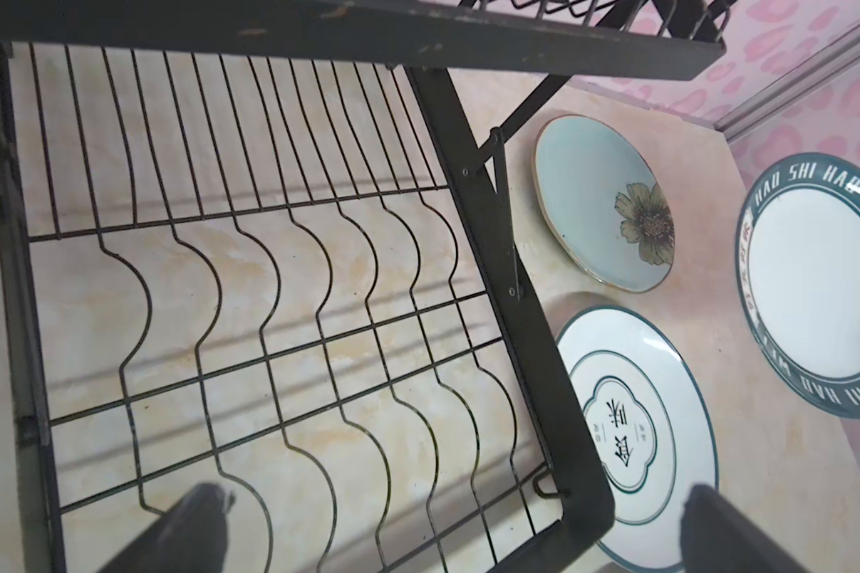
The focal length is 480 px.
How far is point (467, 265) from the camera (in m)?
0.405
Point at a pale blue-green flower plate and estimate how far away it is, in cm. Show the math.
Location: (596, 205)
Edge pixels: (548, 122), (657, 285)
Apparent size = sqrt((657 - 548)**2 + (285 - 122)**2) = 196 px
True size ~ 20.4 cm
Depth = focal length * true size / apparent size = 480 * 20.4 / 196 = 50.0 cm
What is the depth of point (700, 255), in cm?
60.0
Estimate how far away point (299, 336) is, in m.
0.311
